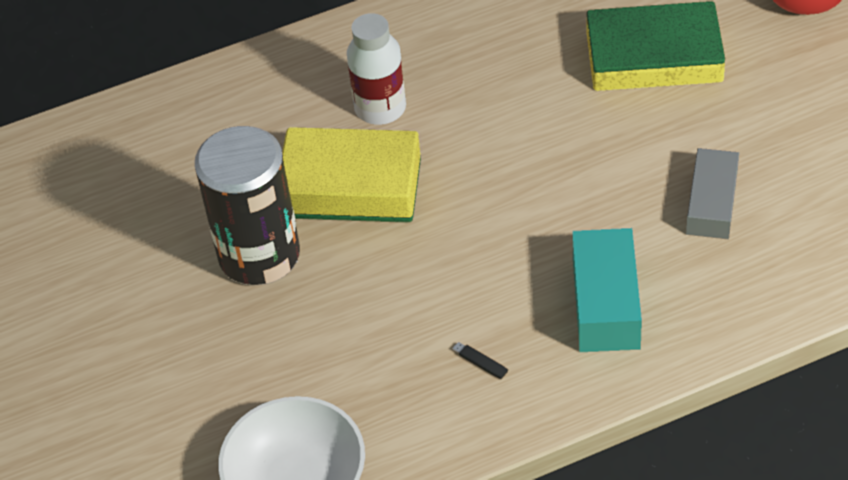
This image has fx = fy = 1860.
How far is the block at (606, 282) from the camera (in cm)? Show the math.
Real size ≈ 9.5 cm
Edges: (602, 229), (611, 350)
Apparent size = √((611 − 602)² + (350 − 229)²) = 121 px
Distance = focal length × real size / apparent size = 1860 × 9.5 / 121 = 146.0 cm
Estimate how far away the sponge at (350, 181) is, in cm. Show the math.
Real size ≈ 7.7 cm
Edges: (349, 220), (352, 129)
Apparent size = √((352 − 349)² + (220 − 129)²) = 91 px
Distance = focal length × real size / apparent size = 1860 × 7.7 / 91 = 157.4 cm
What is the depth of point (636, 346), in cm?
140.2
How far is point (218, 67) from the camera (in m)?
1.620
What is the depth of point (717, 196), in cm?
146.2
